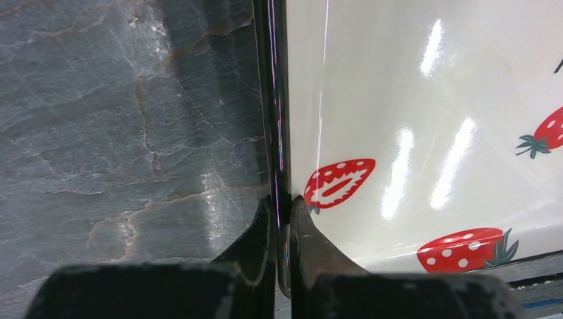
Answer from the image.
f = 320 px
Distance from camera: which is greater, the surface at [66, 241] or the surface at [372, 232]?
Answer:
The surface at [372, 232].
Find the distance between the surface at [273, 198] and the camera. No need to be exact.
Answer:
Approximately 14 centimetres.
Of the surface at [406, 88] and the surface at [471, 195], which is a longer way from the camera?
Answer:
The surface at [471, 195].
